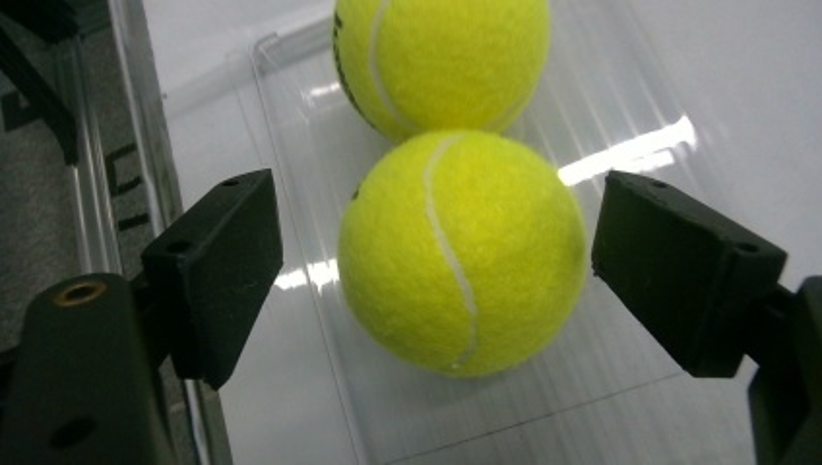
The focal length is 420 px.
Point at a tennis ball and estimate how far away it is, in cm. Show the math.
Pixel: (460, 256)
Edge pixels: (338, 253), (582, 253)
Size in pixels = 582 − 338 = 244 px
Real size ≈ 5.6 cm
Depth = focal length × real size / size in pixels = 420 × 5.6 / 244 = 9.6 cm
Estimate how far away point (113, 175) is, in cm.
96.6
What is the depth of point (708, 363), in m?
0.076
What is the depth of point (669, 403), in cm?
13.2
